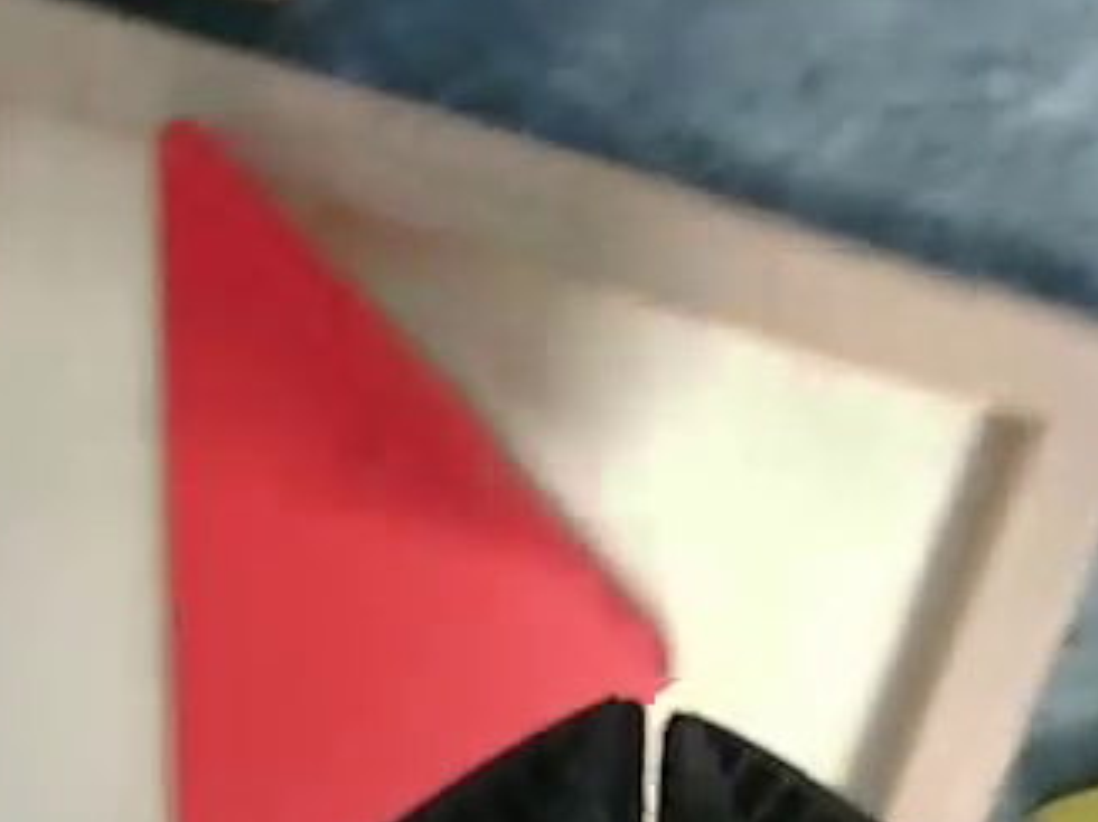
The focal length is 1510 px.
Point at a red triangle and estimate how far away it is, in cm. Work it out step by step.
Pixel: (391, 612)
Edges: (172, 552), (575, 539)
Apparent span = sqrt((575 - 172)**2 + (552 - 539)**2) = 403 px
Actual span ~ 4.0 cm
Depth = focal length * actual span / apparent span = 1510 * 4.0 / 403 = 15.0 cm
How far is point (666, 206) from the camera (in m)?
0.139
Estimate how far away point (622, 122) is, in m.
0.142
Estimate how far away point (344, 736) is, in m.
0.156
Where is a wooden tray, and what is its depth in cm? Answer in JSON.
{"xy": [847, 461], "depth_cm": 14.8}
